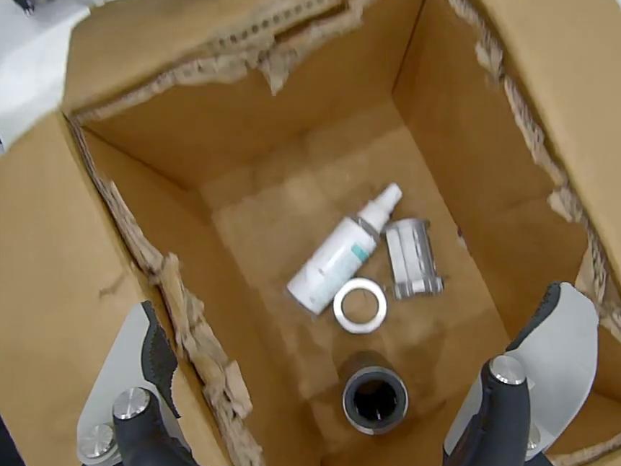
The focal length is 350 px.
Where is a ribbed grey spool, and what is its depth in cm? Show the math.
Location: (416, 260)
Edge pixels: (407, 219), (420, 295)
Apparent size = √((420 - 407)² + (295 - 219)²) = 77 px
Physical size ≈ 6.7 cm
Distance = focal length × physical size / apparent size = 350 × 6.7 / 77 = 30.5 cm
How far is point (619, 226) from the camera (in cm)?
18.1
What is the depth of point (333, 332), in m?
0.333
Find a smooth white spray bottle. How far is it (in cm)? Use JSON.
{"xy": [340, 253], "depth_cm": 30.3}
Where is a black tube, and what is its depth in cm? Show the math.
Location: (376, 399)
Edge pixels: (345, 414), (395, 372)
Apparent size = √((395 - 345)² + (414 - 372)²) = 65 px
Physical size ≈ 5.1 cm
Distance = focal length × physical size / apparent size = 350 × 5.1 / 65 = 27.5 cm
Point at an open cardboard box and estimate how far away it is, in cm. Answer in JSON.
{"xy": [311, 136], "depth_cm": 33.4}
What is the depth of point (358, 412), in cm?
27.2
